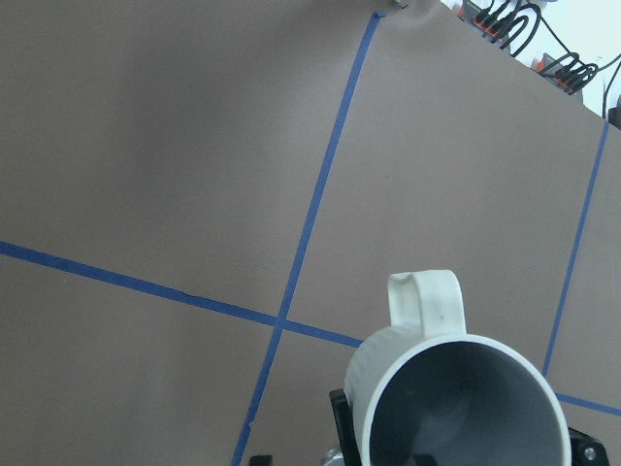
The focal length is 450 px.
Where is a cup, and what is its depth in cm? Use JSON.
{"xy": [453, 408], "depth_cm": 24.0}
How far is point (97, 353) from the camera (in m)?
0.391
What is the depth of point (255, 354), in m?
0.449
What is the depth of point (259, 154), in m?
0.446
